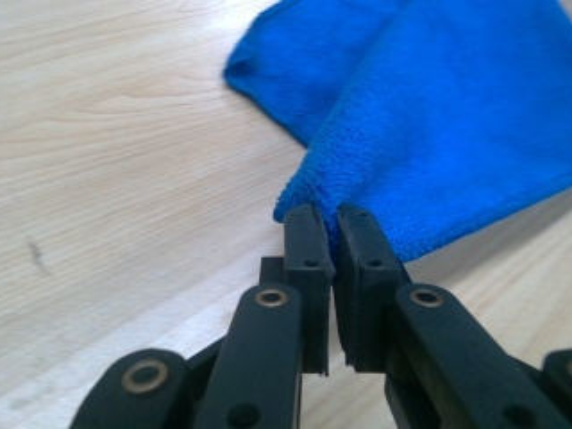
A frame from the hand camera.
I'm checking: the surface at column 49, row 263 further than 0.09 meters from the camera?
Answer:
yes
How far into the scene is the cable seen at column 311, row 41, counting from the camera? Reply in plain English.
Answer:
I can't spot any cable.
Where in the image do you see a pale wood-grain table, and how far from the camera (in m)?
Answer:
column 67, row 134, 0.18 meters
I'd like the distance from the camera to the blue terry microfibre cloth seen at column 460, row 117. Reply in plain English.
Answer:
The depth is 0.21 meters.
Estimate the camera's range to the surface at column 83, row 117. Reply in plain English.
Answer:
It's roughly 0.18 meters from the lens.
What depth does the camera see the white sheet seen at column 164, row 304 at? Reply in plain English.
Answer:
There isn't a white sheet in this view.
